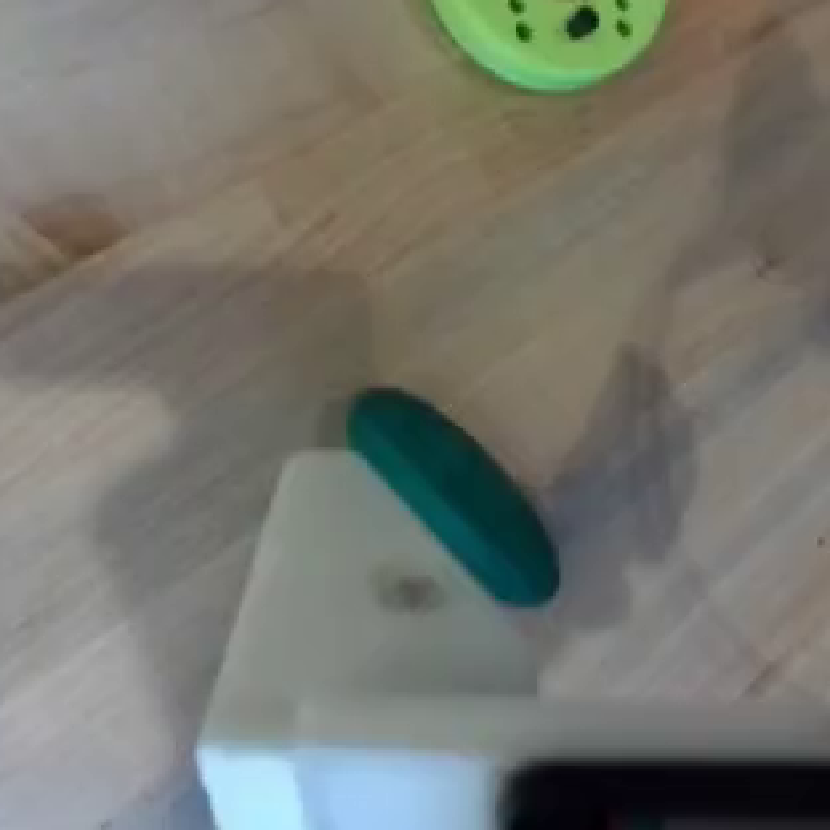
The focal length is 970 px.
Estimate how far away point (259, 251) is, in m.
0.297
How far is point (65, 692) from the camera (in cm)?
27.2
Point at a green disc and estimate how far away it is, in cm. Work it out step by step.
Position in the image: (426, 458)
Opposite edges: (367, 391), (552, 594)
Size in pixels = √((552 - 367)² + (594 - 391)²) = 275 px
Actual size ≈ 8.8 cm
Depth = focal length × actual size / size in pixels = 970 × 8.8 / 275 = 31.0 cm
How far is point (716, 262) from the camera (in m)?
0.367
